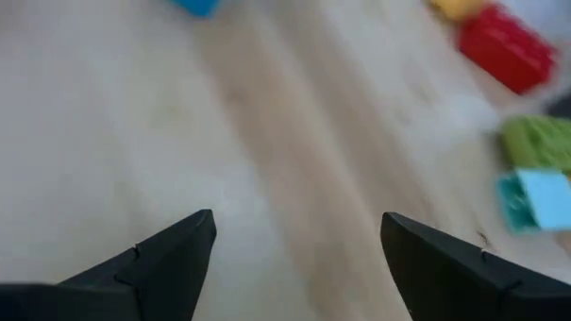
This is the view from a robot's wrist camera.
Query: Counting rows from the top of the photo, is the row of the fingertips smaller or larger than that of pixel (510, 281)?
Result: smaller
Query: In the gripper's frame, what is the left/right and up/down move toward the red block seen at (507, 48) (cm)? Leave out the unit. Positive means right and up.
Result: [13.6, 6.0]
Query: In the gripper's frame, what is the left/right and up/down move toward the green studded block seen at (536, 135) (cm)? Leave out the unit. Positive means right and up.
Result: [14.4, 1.3]
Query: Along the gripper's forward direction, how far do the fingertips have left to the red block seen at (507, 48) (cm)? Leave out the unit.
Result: 10.7
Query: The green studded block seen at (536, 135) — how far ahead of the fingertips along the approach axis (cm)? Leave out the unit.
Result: 7.7
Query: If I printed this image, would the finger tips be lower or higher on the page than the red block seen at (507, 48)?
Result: lower
